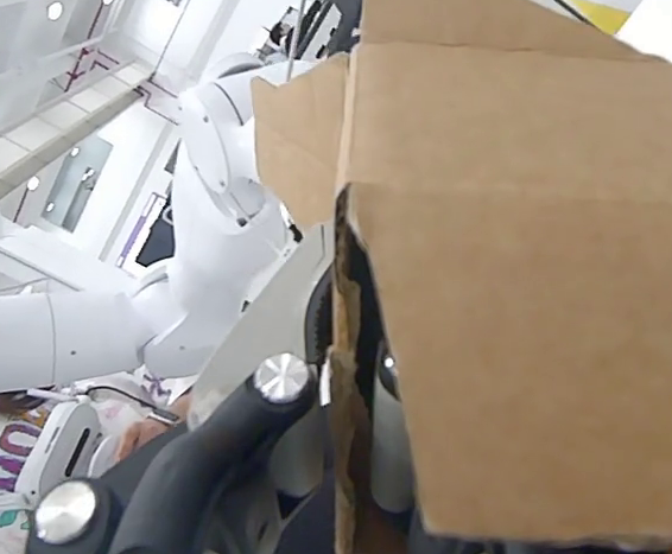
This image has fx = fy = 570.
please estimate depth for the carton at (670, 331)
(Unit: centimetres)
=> 6.0 centimetres.
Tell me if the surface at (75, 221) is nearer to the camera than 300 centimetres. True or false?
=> False.
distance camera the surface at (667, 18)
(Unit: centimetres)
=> 46.6 centimetres.
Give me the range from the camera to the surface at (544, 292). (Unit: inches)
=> 2.5 inches.
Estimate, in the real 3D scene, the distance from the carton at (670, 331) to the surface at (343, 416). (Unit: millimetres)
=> 47 millimetres.
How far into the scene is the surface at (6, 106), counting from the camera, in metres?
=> 5.806 metres.
